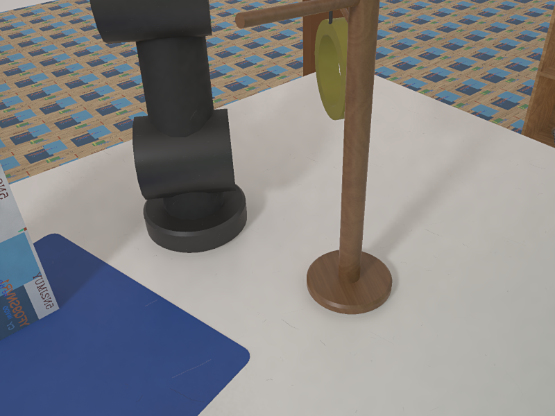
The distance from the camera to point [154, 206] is 73 cm.
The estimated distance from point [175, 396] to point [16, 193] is 47 cm.
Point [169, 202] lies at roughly 70 cm from the camera.
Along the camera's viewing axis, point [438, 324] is 60 cm out.
